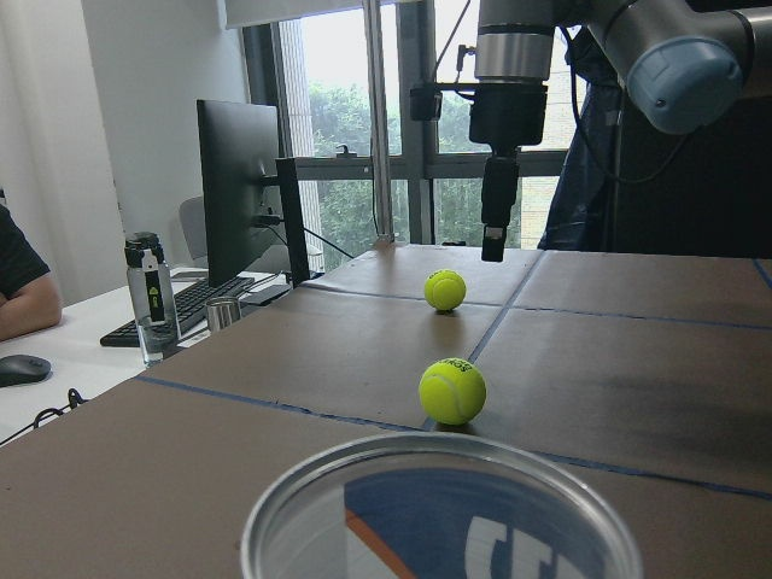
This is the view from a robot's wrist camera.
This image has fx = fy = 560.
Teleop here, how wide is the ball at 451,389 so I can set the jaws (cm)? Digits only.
6.5
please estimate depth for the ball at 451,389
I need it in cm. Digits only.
54.4
